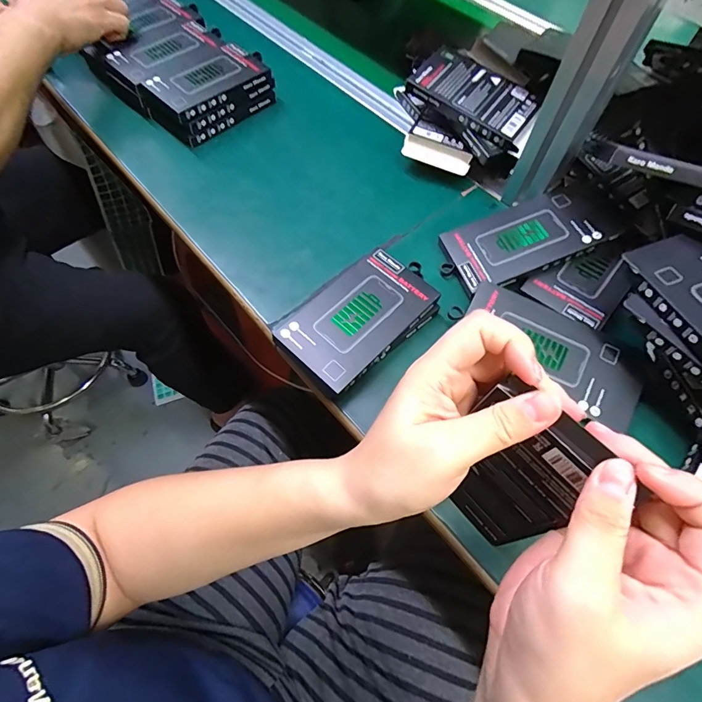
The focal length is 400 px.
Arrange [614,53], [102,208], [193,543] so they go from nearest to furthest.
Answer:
1. [193,543]
2. [614,53]
3. [102,208]

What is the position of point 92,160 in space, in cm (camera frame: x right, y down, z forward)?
(-45.9, -33.8, 71.7)

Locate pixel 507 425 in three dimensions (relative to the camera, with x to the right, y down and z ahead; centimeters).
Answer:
(7.3, 3.5, 18.8)

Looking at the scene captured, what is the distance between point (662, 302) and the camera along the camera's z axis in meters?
0.296

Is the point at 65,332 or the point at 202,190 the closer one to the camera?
the point at 202,190

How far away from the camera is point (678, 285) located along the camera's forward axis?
29.7cm

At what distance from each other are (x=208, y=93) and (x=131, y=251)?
56.9cm

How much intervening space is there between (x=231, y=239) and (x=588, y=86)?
346 mm

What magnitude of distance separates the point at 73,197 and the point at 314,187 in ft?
1.874

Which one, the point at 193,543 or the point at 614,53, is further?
the point at 614,53

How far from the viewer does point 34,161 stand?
67.1 centimetres

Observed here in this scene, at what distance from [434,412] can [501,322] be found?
54 millimetres

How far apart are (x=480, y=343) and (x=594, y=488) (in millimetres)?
80

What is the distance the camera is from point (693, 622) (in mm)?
154

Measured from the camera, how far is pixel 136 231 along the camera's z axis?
0.874 meters

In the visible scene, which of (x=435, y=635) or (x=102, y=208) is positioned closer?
(x=435, y=635)

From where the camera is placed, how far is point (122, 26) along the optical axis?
0.494 meters

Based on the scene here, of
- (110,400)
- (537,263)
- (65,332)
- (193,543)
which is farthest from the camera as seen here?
(110,400)

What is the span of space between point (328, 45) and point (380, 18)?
3.93 inches

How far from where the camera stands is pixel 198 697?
0.247m

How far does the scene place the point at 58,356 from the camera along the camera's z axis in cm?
71.1

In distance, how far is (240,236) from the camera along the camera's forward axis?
42.2 centimetres

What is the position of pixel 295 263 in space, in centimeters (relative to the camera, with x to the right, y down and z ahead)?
(-5.6, -8.9, 40.8)
